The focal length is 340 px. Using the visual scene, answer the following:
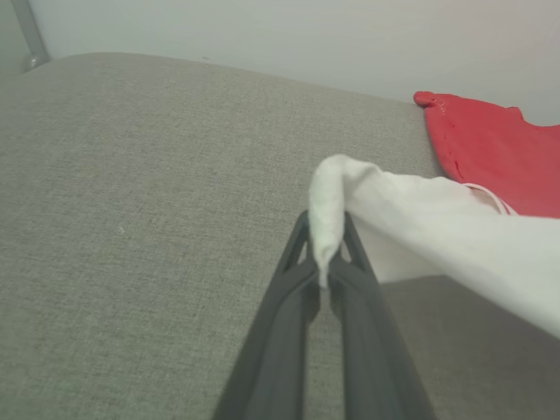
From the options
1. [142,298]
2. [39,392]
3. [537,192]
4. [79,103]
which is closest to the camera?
[39,392]

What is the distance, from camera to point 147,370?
0.163 meters

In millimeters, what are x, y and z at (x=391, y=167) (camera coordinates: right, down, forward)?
(91, -35, 266)

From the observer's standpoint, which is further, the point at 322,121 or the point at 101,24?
the point at 101,24

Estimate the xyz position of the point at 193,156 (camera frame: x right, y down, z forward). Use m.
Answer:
(-0.063, -0.041, 0.263)

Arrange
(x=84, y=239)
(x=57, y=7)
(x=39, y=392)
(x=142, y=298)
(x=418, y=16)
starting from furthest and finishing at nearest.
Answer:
1. (x=57, y=7)
2. (x=418, y=16)
3. (x=84, y=239)
4. (x=142, y=298)
5. (x=39, y=392)

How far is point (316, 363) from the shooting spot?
162 mm

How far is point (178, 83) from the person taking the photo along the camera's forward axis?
1.160 feet

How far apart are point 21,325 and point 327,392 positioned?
0.480 feet

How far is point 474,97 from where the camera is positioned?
0.500 meters

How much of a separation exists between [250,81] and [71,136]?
0.177 m

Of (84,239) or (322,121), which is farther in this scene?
(322,121)

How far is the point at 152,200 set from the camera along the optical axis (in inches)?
9.09

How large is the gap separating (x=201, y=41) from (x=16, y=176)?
0.392 m

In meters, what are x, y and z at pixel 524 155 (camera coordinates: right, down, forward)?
(0.241, -0.054, 0.294)

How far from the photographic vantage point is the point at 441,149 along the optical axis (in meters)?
0.283

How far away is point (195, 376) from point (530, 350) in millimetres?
174

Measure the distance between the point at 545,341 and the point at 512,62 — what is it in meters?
0.463

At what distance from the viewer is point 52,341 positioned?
0.171 metres

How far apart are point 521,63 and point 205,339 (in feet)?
1.866

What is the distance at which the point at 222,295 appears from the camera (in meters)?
0.187

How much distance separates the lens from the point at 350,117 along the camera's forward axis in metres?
0.324

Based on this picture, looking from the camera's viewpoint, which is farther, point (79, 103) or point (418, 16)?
point (418, 16)
